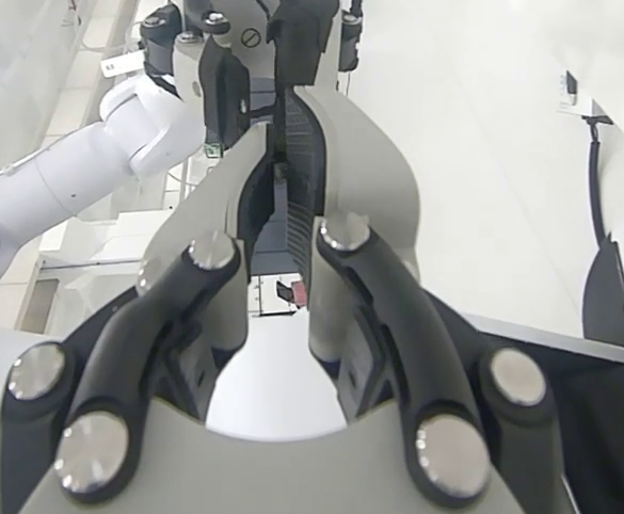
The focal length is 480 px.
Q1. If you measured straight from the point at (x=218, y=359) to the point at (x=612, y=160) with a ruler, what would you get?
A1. 1326 millimetres

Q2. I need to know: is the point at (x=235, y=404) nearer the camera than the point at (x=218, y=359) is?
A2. no

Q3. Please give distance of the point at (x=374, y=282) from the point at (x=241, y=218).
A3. 34 millimetres

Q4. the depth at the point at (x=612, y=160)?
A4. 1170 millimetres

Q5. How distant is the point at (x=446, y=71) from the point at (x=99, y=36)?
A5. 5970 millimetres

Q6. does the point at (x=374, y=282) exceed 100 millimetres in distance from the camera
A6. no

